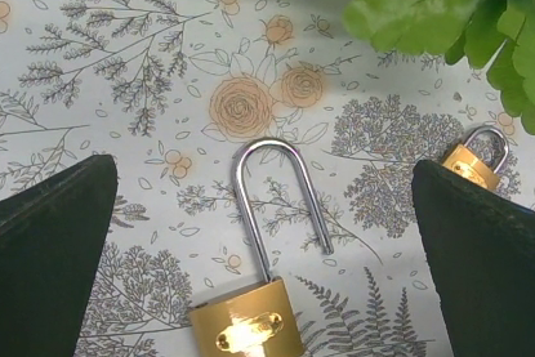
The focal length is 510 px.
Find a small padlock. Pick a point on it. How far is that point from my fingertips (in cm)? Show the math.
Where the fingertips would meet: pixel (262, 170), depth ≈ 14.9 cm
Small padlock: pixel (462, 161), depth ≈ 31.9 cm
Forward = object depth - fingertip depth = 31.9 - 14.9 = 17.0 cm
Right of the fingertips ≈ 12.5 cm
Down from the fingertips ≈ 1.5 cm
Distance = √(forward² + right² + down²) = √(17.0² + 12.5² + 1.5²) = 21.2 cm
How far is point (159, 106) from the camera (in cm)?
30.8
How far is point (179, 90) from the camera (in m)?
0.311
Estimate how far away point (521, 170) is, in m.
0.337
